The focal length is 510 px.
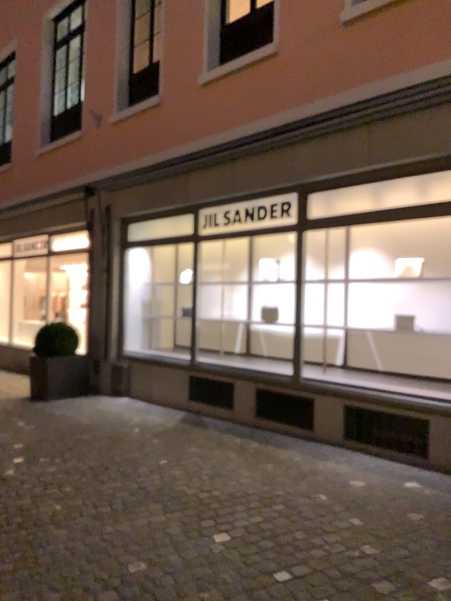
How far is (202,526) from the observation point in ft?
9.63

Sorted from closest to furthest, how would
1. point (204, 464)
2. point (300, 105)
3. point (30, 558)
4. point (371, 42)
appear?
1. point (30, 558)
2. point (204, 464)
3. point (371, 42)
4. point (300, 105)

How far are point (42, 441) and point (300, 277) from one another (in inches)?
113

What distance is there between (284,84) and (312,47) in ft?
1.35

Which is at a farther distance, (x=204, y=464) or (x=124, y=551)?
(x=204, y=464)

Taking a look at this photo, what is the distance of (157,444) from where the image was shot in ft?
14.8

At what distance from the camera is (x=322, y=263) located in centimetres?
496

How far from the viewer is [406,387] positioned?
4.43 metres

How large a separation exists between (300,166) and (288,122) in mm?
430

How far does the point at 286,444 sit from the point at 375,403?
0.86 meters

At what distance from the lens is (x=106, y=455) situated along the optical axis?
4207mm

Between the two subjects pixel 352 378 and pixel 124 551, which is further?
pixel 352 378

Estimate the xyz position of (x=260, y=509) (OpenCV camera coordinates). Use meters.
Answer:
(0.22, 1.34, 3.14)

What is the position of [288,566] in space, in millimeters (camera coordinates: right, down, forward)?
(318, 1344, 2504)

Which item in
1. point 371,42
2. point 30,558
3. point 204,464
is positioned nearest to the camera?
point 30,558

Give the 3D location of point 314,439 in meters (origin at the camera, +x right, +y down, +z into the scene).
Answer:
(0.83, 1.34, 4.67)

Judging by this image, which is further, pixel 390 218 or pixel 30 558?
pixel 390 218

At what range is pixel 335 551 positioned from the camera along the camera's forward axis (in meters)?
2.63

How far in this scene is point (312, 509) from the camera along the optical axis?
3129mm

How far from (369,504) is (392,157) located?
2676 millimetres

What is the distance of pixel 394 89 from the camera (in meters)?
4.03

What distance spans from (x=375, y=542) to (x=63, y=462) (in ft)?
8.15

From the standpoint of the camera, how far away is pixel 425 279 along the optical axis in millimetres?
4562
